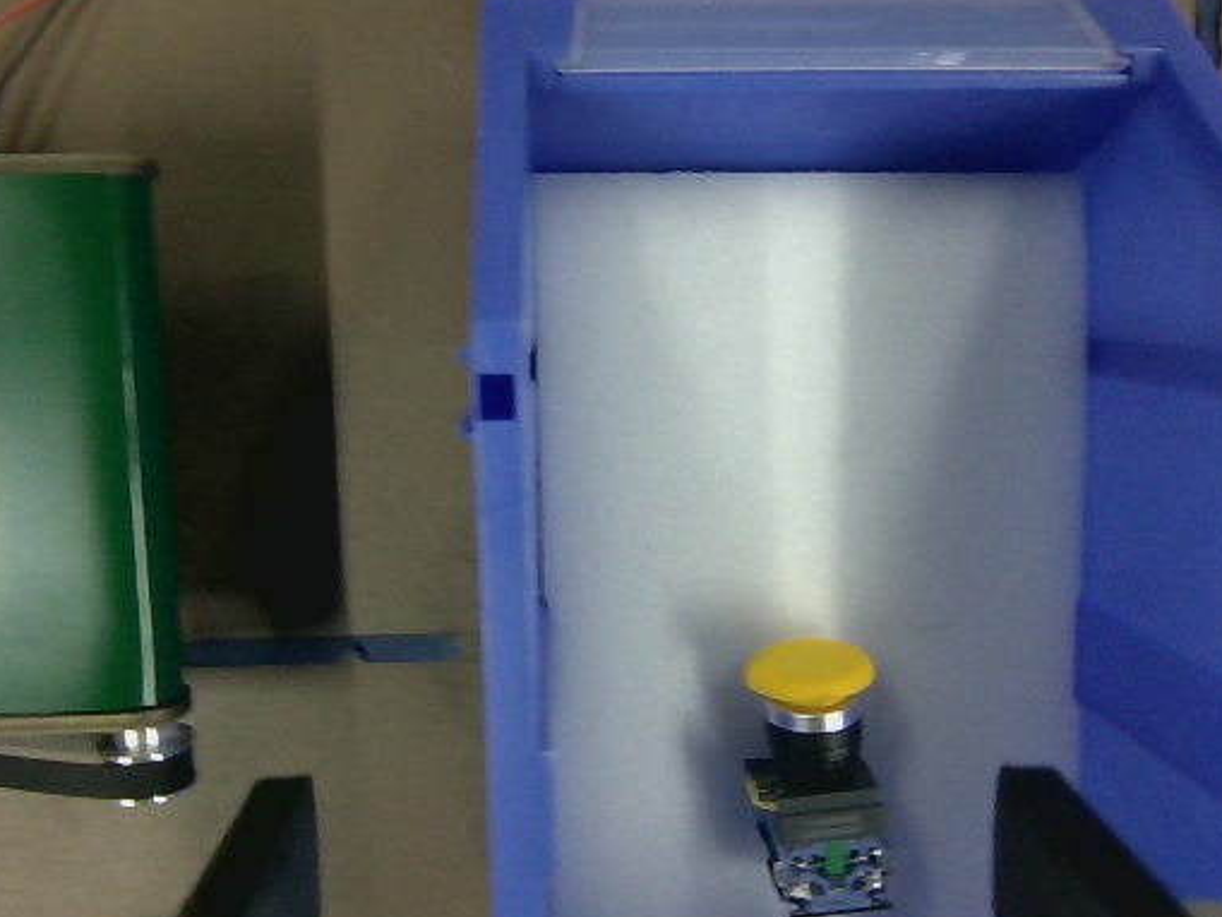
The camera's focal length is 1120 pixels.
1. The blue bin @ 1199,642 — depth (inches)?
The camera is 11.8 inches from the blue bin @ 1199,642.
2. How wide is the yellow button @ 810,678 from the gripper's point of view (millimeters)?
Something like 38 millimeters.
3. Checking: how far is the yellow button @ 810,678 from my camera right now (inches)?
Maybe 13.1 inches.
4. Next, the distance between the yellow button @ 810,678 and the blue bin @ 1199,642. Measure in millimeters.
About 105 millimeters apart.
